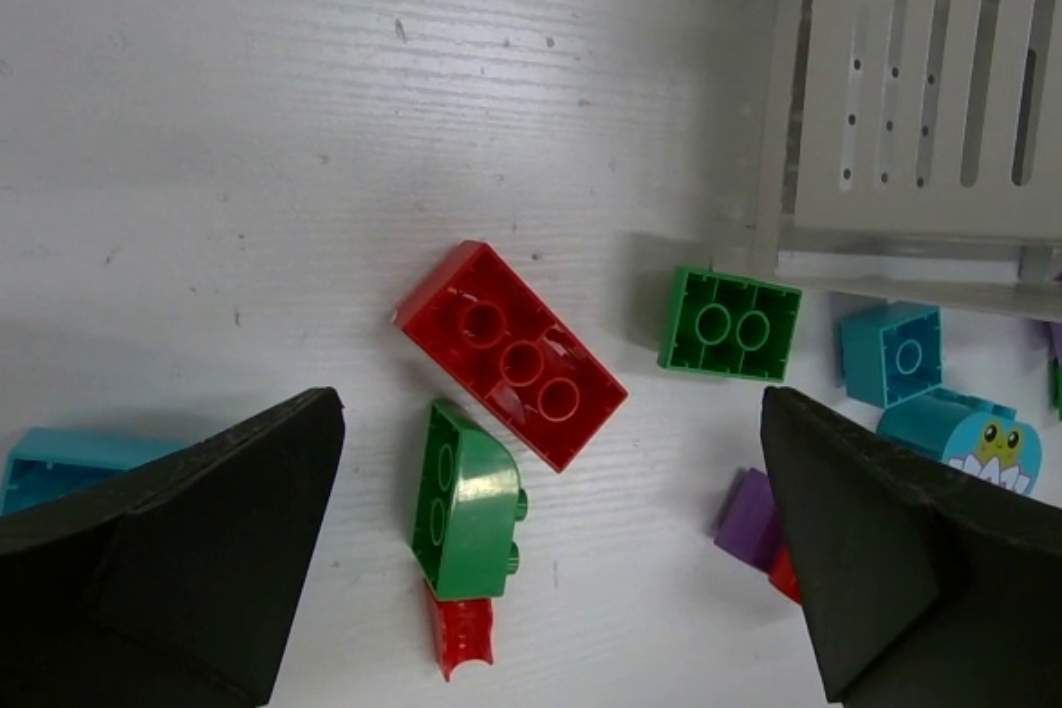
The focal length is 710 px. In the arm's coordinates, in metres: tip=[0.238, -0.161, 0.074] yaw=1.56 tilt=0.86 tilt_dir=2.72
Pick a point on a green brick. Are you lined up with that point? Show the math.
Green brick: at (732, 324)
Going straight down, the gripper lands at: (478, 365)
Gap right in the picture ≈ 0.084 m
Gap up in the picture ≈ 0.007 m
Picture right, in the arm's axes = (cos(yaw), sin(yaw)) = (cos(1.56), sin(1.56)) = (0.011, 1.000)
Picture up, in the arm's axes = (-sin(yaw), cos(yaw)) = (-1.000, 0.011)
Move = gap right * picture right + gap up * picture up = 0.084 * (0.011, 1.000) + 0.007 * (-1.000, 0.011) = (-0.006, 0.084) m
New position = tip + move = (0.238, -0.161) + (-0.006, 0.084) = (0.232, -0.077) m
Distance to move = sqrt((-0.006)^2 + 0.084^2) = 0.084 m
Lined up (within 0.02 m)? 0.084 >= 0.02, so no
